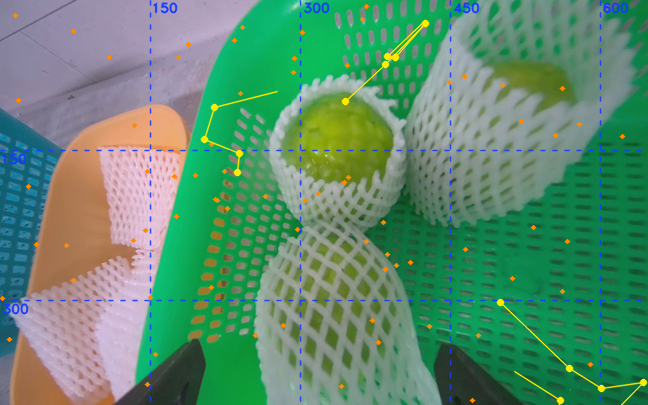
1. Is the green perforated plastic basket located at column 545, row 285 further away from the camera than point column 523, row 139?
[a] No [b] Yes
[b]
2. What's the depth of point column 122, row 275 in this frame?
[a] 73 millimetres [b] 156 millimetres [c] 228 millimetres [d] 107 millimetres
[c]
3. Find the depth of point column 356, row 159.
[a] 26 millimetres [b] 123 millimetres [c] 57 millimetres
[b]
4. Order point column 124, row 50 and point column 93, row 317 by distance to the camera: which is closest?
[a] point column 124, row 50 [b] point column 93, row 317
[b]
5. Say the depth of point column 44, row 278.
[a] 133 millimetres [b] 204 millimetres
[b]
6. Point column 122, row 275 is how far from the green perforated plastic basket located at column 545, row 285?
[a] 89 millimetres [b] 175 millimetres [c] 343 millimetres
[c]
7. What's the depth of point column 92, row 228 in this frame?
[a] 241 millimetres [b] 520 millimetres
[a]
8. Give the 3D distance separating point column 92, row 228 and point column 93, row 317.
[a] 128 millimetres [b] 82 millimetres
[b]
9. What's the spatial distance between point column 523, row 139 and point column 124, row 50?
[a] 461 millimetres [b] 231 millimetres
[a]
